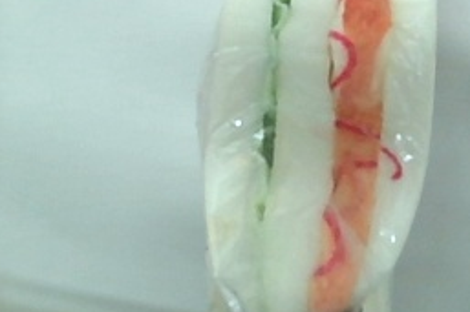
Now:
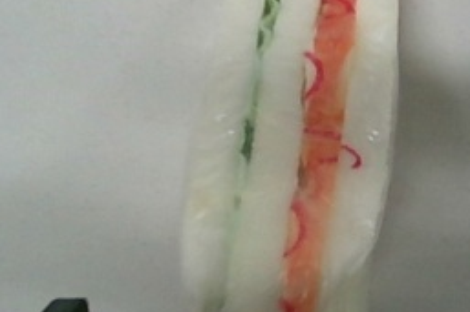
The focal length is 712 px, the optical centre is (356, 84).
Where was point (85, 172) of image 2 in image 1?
[172, 136]
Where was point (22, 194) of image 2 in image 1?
[115, 151]
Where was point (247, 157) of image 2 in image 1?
moved
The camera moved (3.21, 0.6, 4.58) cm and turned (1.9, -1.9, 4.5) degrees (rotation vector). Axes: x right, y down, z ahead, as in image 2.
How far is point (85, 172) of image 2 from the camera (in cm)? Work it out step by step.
In image 1: (172, 136)
Lens distortion: small
Without the rotation = (172, 136) rotated by (-1.9, 1.9, -4.5) degrees = (202, 173)
Shift in x = 202 - 85 = 117 px
Pixels from centre = 202 - 356 = -154 px
Depth = (focal length · move right - pixels from centre · move ahead) / shift = (712 · 3.21 - (-154) · 4.58) / 117 = (2285.52 - (-705.32)) / 117 = 2990.84 / 117 = 25.6 cm
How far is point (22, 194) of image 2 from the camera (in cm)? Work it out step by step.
In image 1: (115, 151)
Lens distortion: small
Without the rotation = (115, 151) rotated by (-1.9, 1.9, -4.5) degrees = (147, 192)
Shift in x = 147 - 22 = 125 px
Pixels from centre = 147 - 356 = -209 px
Depth = (focal length · move right - pixels from centre · move ahead) / shift = (712 · 3.21 - (-209) · 4.58) / 125 = (2285.52 - (-957.22)) / 125 = 3242.74 / 125 = 25.9 cm
